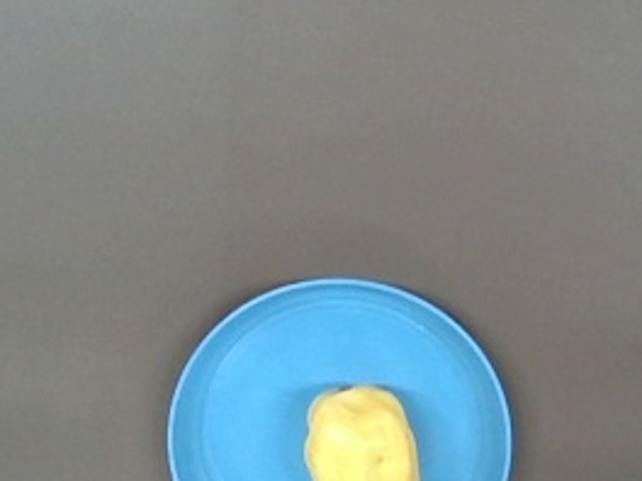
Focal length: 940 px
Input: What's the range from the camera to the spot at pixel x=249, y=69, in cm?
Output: 53.3 centimetres
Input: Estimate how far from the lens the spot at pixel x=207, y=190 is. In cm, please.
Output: 54.4 centimetres
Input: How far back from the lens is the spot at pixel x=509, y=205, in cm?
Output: 53.0 centimetres
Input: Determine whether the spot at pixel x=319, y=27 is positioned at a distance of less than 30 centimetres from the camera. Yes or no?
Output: no
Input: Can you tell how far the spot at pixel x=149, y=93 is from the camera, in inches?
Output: 21.2 inches
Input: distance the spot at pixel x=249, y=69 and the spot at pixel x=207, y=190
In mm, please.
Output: 72 millimetres
